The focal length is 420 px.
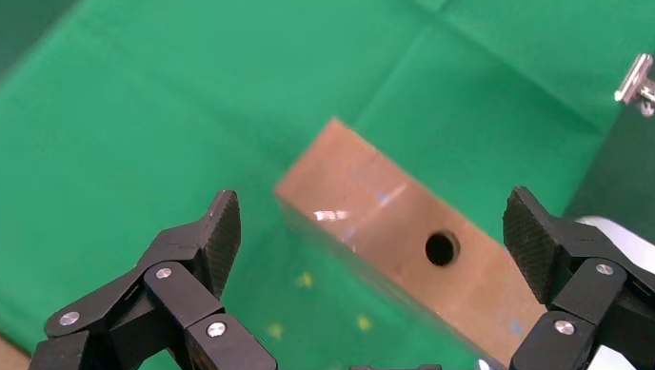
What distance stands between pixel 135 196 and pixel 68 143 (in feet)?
0.290

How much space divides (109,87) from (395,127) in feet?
1.039

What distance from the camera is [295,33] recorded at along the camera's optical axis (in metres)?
0.482

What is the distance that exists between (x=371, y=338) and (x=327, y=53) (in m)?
0.328

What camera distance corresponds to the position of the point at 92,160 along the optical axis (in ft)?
1.439

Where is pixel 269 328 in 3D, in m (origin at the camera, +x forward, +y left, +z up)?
(0.443, 0.060, -0.152)

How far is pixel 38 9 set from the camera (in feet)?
1.481

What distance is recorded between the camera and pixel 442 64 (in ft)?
1.653

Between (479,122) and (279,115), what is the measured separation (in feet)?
0.798

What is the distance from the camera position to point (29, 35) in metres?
0.446

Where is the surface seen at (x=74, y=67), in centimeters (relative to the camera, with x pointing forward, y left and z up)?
(44.7, 26.8, 12.6)

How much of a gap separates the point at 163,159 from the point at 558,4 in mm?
542

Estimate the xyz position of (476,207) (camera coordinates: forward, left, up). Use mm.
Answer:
(487, -178, -27)

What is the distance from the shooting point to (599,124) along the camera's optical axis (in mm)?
525

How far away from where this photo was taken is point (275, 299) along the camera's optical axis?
447 millimetres

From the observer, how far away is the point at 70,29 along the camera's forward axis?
1.481 feet

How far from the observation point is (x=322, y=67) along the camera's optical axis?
482 mm

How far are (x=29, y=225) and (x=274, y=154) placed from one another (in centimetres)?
25.4
